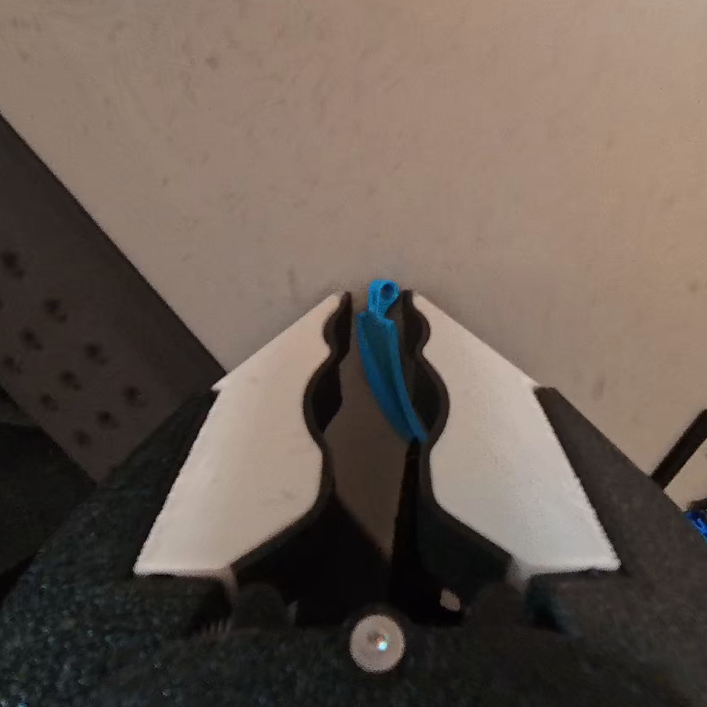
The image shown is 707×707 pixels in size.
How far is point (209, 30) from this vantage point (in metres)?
0.14

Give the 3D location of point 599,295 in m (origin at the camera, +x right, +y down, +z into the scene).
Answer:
(0.072, -0.017, 0.133)

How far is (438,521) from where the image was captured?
7.0cm

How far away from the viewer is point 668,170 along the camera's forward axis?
113 millimetres

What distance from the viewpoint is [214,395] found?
0.312ft

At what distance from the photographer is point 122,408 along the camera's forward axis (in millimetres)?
198

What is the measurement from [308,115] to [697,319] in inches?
5.00

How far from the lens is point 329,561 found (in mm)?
206

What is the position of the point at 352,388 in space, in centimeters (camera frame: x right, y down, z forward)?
(0.0, 1.3, 17.9)

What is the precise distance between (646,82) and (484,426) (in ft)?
0.31

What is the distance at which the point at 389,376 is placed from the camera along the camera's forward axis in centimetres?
15.2

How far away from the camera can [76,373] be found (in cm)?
19.8

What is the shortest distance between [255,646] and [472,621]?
25mm

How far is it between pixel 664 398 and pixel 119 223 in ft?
0.65

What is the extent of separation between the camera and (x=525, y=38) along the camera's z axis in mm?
112

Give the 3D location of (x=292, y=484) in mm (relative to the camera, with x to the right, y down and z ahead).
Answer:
(-9, 21, 76)
